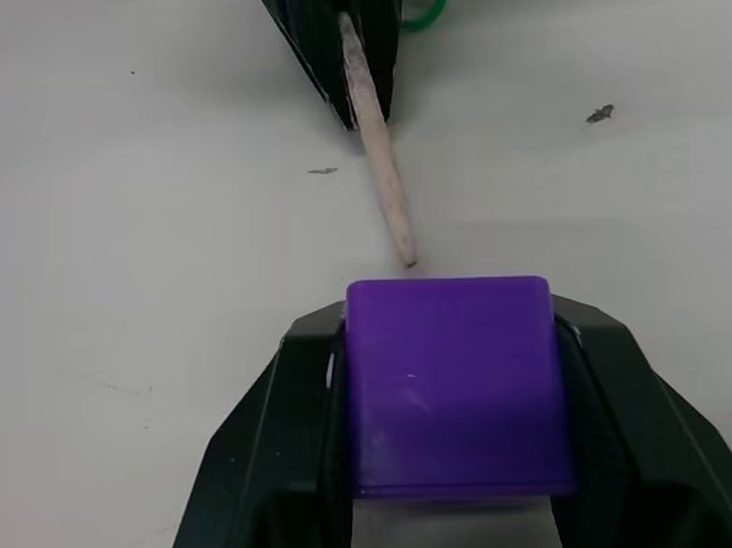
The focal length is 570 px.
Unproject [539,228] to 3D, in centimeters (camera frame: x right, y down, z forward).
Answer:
(3.4, -0.9, 10.9)

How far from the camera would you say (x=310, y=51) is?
0.11 meters

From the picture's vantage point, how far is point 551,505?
8.0cm

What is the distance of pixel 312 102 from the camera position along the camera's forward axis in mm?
126

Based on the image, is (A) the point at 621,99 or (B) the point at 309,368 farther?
(A) the point at 621,99

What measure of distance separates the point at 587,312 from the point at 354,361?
3.5cm

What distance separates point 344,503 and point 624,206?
81 millimetres

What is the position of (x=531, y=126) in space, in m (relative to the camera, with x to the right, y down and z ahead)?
(0.035, -0.031, 0.120)

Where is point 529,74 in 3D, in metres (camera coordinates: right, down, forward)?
(0.037, -0.045, 0.126)

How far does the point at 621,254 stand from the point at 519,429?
0.05 meters

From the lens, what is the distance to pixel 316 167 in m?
0.12

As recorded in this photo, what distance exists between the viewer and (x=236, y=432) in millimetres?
65

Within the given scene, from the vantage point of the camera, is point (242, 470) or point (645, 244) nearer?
point (242, 470)

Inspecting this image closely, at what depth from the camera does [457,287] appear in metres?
0.08

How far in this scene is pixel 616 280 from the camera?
0.10m

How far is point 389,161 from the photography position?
4.30 inches

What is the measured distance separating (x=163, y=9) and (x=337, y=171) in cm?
6.8

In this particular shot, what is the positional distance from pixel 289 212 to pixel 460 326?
0.171ft

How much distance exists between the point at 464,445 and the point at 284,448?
0.87 inches

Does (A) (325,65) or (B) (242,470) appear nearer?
(B) (242,470)

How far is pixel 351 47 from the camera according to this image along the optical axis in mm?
111
